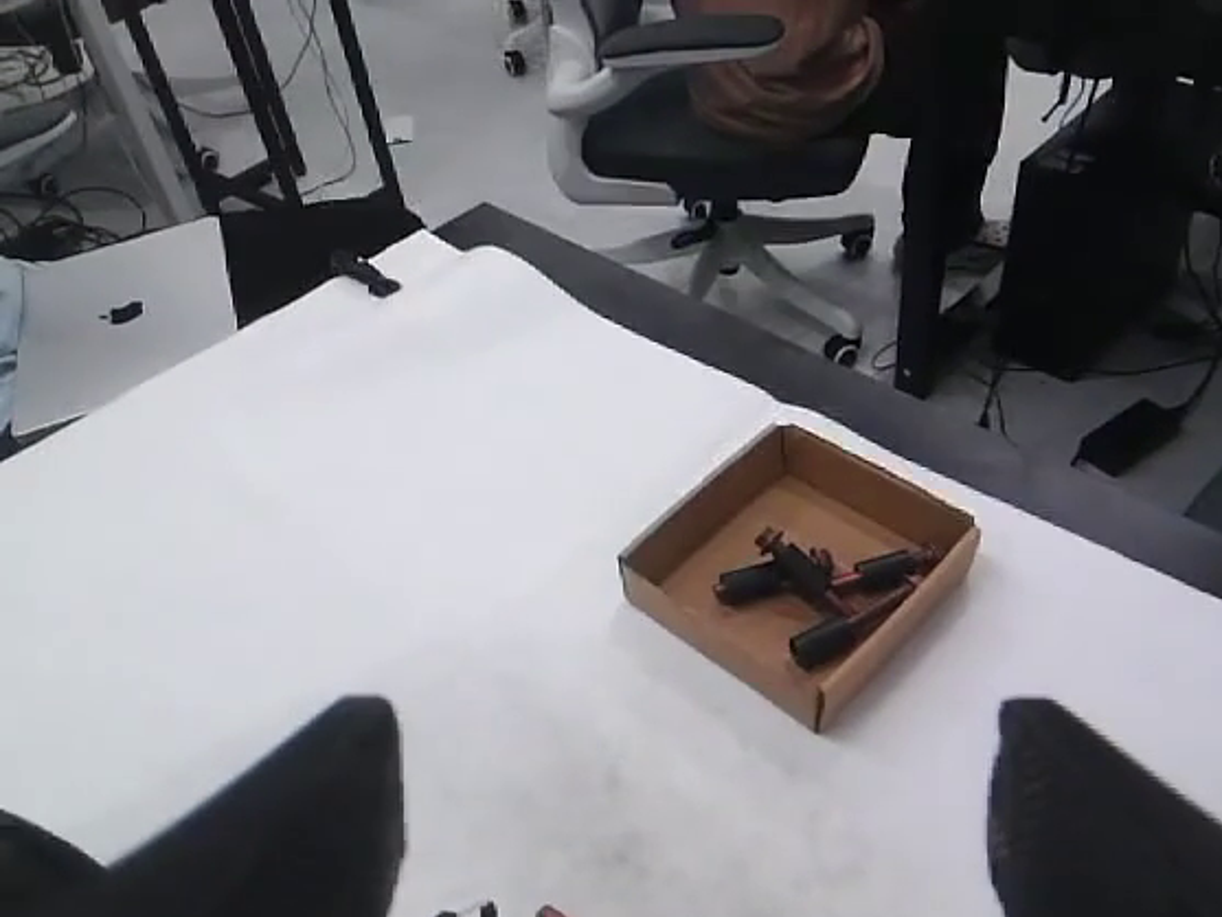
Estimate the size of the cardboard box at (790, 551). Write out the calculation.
True size ≈ 15.7 cm
Endpoints: (698, 487), (910, 635)
Size in the image = √((910 - 698)² + (635 - 487)²) = 259 px
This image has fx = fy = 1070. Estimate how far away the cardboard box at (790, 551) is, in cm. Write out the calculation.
Depth = focal length · true size / size in the image = 1070 · 15.7 / 259 = 64.9 cm
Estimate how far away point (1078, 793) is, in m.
0.098
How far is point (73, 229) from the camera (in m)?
2.105
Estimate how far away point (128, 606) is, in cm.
67.5
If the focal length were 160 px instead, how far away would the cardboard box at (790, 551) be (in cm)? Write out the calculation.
Depth = focal length · true size / size in the image = 160 · 15.7 / 259 = 9.7 cm
